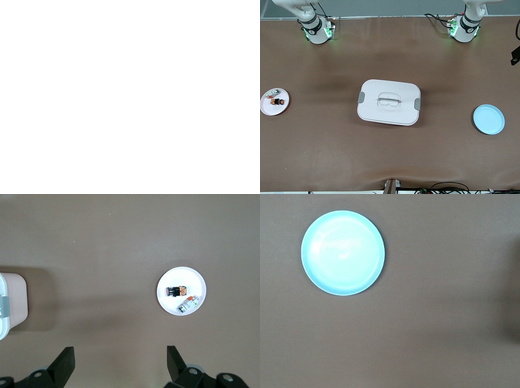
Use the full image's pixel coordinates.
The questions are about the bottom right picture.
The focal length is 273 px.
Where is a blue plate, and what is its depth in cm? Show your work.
Pixel: (343, 252)
Endpoints: (343, 210), (343, 295)
Size in the image = 295 - 210 = 85 px
Actual size ≈ 18.6 cm
Distance from the camera = focal length * actual size / size in the image = 273 * 18.6 / 85 = 59.7 cm
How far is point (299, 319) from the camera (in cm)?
64.4
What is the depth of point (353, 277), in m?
0.62
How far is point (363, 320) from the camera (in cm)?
64.0
